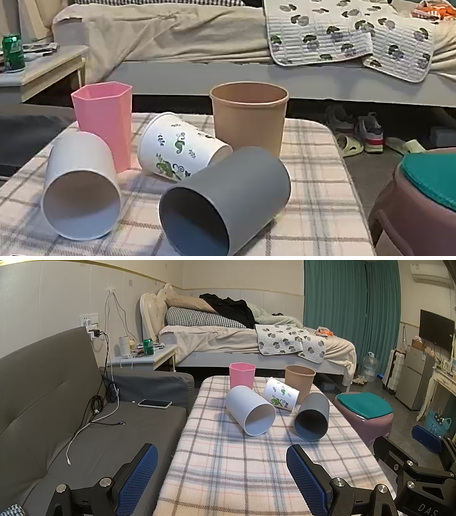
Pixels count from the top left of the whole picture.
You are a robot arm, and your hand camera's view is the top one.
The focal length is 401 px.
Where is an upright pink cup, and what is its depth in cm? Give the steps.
Pixel: (103, 116)
Endpoints: (78, 127), (131, 127)
Apparent size = 131 - 78 = 53 px
Real size: about 6.0 cm
Depth = focal length * real size / apparent size = 401 * 6.0 / 53 = 45.4 cm
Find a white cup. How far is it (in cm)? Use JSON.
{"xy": [83, 194], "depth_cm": 36.2}
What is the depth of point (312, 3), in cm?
150.3
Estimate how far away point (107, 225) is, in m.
0.344
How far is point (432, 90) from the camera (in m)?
1.422
